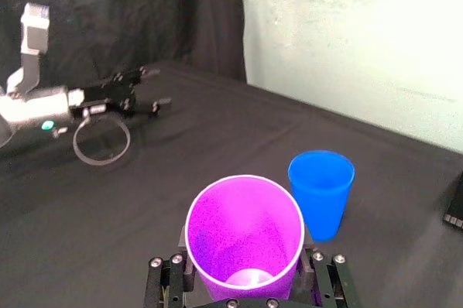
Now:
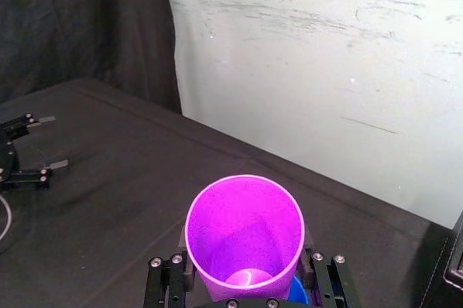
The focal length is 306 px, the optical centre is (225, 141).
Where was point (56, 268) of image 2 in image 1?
[160, 176]
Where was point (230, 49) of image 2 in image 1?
[293, 32]
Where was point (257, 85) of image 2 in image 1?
[317, 64]
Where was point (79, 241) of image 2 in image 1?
[175, 162]
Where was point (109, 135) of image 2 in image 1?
[191, 98]
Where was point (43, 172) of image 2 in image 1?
[154, 105]
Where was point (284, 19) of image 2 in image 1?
[345, 0]
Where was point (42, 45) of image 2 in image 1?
[137, 31]
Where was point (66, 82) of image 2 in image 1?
[152, 63]
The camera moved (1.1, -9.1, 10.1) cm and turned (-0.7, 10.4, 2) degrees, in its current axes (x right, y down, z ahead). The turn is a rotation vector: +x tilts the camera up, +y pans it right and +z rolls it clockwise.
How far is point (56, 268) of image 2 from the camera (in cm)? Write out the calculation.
Match in image 1: (160, 176)
Lens distortion: small
Corrected for the turn = (160, 176) rotated by (0.7, -10.4, -2) degrees = (100, 177)
Parallax in y = 177 - 268 = -91 px
Pixels from centre = 177 - 141 = 36 px
Depth = (focal length * move down - pixels from centre * move ahead) / parallax = (306 * (-9.1) - 36 * 10.1) / (-91) = (-2784.6 - 363.6) / (-91) = -3148.2 / (-91) = 34.6 cm
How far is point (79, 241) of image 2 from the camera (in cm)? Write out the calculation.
Match in image 1: (175, 162)
Lens distortion: small
Corrected for the turn = (175, 162) rotated by (0.7, -10.4, -2) degrees = (116, 162)
Parallax in y = 162 - 241 = -79 px
Pixels from centre = 162 - 141 = 21 px
Depth = (focal length * move down - pixels from centre * move ahead) / parallax = (306 * (-9.1) - 21 * 10.1) / (-79) = (-2784.6 - 212.1) / (-79) = -2996.7 / (-79) = 37.9 cm
